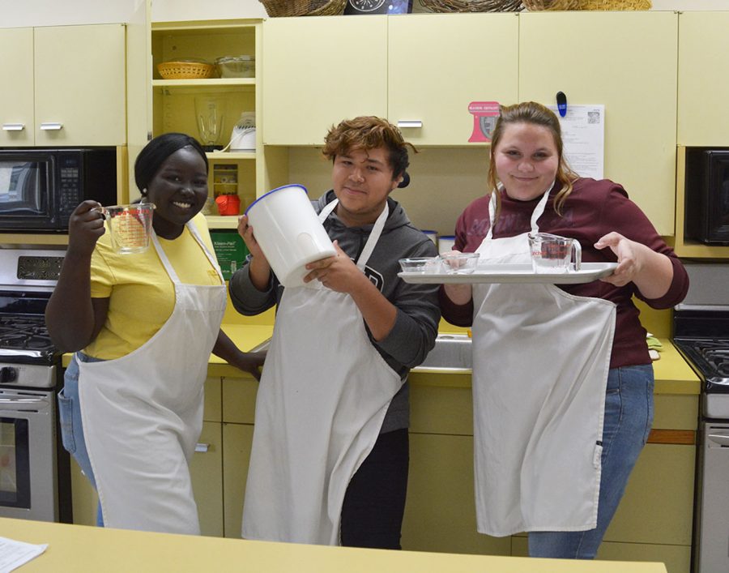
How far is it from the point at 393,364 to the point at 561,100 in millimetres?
1232

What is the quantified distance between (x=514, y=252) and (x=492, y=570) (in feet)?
2.74

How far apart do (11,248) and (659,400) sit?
2534 mm

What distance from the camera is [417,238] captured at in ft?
6.73

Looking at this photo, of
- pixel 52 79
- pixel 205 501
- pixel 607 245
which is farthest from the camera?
pixel 52 79

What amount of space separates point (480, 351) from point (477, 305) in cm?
12

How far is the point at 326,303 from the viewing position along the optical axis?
79.0 inches

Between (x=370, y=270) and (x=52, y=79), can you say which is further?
(x=52, y=79)

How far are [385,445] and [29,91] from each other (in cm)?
203

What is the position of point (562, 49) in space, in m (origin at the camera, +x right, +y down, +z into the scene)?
(0.67, -0.80, 2.75)

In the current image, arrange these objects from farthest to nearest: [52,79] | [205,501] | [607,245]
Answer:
[52,79] → [205,501] → [607,245]

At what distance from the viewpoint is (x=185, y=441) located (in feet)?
6.61

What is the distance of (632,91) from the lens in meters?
2.74

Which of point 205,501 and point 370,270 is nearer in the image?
point 370,270

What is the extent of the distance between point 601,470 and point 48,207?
2.18m

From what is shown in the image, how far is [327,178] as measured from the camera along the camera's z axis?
3326mm

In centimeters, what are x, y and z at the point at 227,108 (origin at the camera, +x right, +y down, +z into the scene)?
(-56, -72, 333)

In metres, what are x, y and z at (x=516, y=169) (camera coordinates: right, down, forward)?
(0.35, -0.27, 1.87)

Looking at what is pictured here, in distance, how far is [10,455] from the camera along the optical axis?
8.96ft

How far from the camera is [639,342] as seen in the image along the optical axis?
1.91 metres

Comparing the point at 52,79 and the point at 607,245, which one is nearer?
the point at 607,245

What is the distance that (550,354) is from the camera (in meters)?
1.90

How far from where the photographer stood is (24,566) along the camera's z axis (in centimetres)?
126
